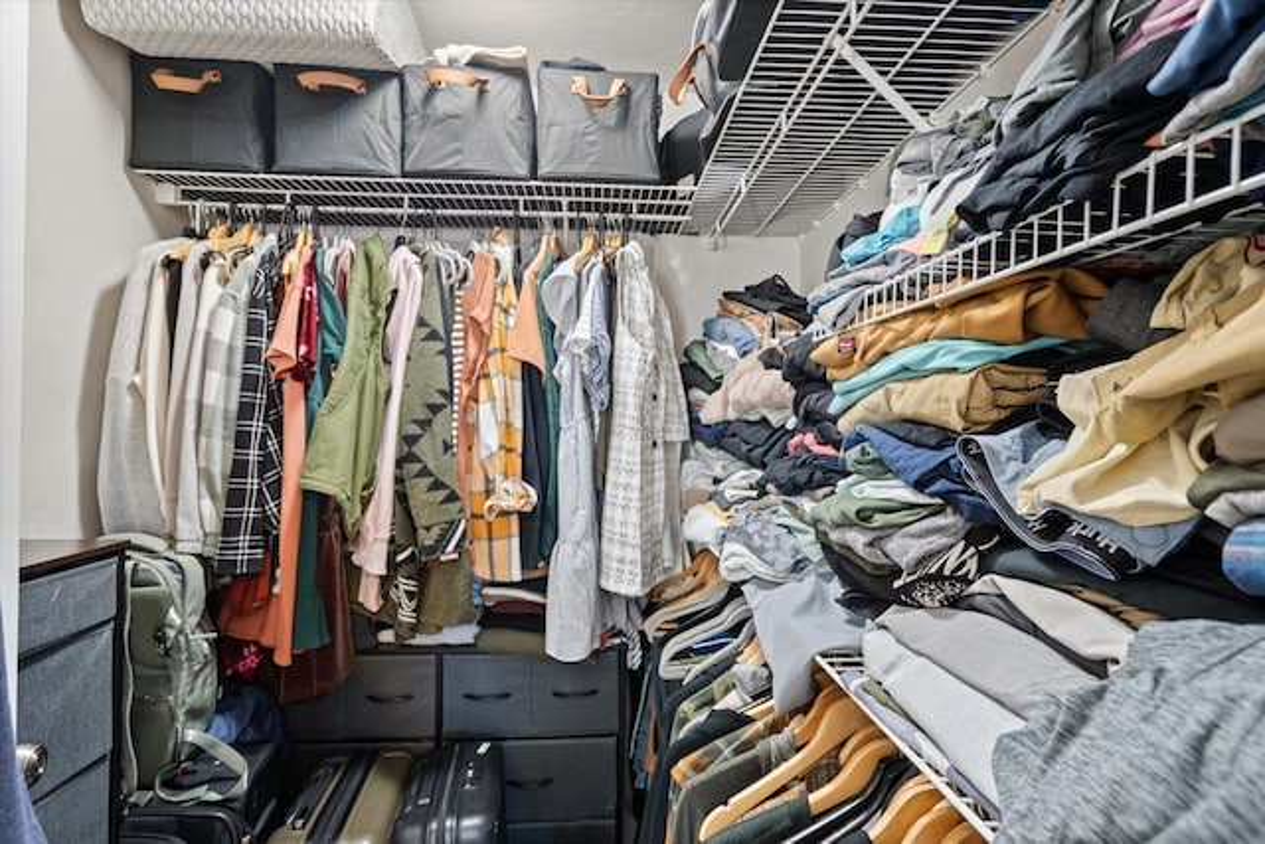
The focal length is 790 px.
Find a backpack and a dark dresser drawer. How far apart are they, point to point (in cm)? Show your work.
Backpack: pixel (168, 671), depth ≈ 149.1 cm
Dark dresser drawer: pixel (528, 696), depth ≈ 198.7 cm
Difference across the image ≈ 64.9 cm
Depth difference = 198.7 − 149.1 = 49.6 cm
Straight-line distance = √(difference across the image² + depth difference²) = √(64.9² + 49.6²) = 81.7 cm
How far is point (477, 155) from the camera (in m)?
1.81
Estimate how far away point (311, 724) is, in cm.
195.8
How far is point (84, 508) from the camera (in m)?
1.67
